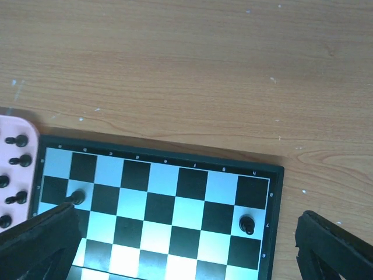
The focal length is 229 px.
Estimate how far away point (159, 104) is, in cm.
27.0
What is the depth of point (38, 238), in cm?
6.9
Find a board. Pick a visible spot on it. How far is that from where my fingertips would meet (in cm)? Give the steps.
Where the fingertips would meet: pixel (189, 220), depth ≈ 9.5 cm
Board: pixel (163, 210), depth ≈ 24.7 cm
Forward = object depth − fingertip depth = 24.7 − 9.5 = 15.2 cm
Right of the fingertips ≈ -2.6 cm
Down from the fingertips ≈ 4.3 cm
Straight-line distance = √(forward² + right² + down²) = √(15.2² + (-2.6)² + 4.3²) = 16.0 cm
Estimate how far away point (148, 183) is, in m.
0.25
